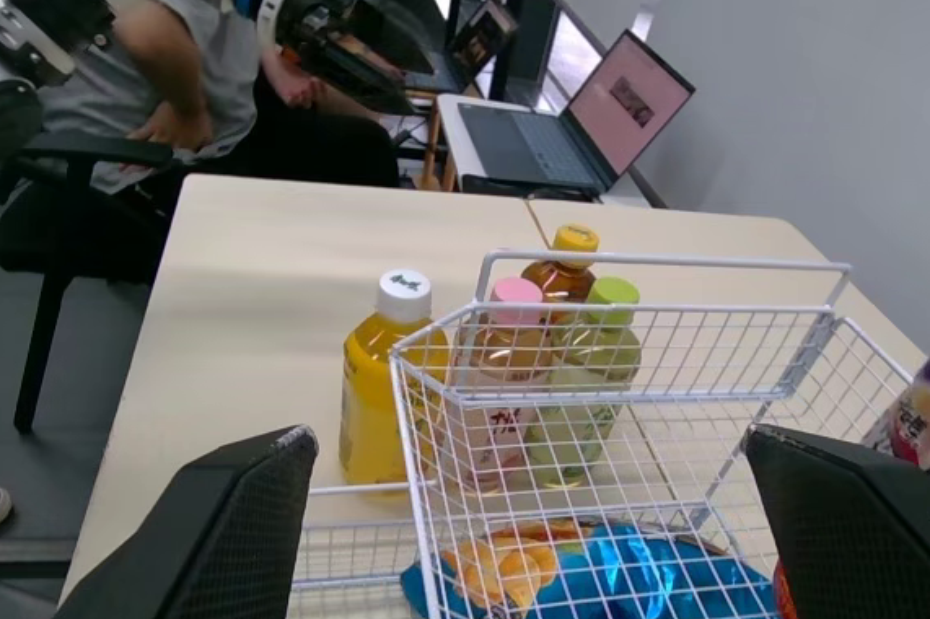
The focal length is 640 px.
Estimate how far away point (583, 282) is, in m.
0.467
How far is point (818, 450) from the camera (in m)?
0.084
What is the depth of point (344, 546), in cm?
42.2
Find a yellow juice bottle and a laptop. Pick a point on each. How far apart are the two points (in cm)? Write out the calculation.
Yellow juice bottle: at (370, 432), depth ≈ 40.8 cm
Laptop: at (583, 147), depth ≈ 135.0 cm
Gap across the image ≈ 59.2 cm
Depth gap = 135.0 − 40.8 = 94.2 cm
Straight-line distance = √(gap across the image² + depth gap²) = √(59.2² + 94.2²) = 111.3 cm
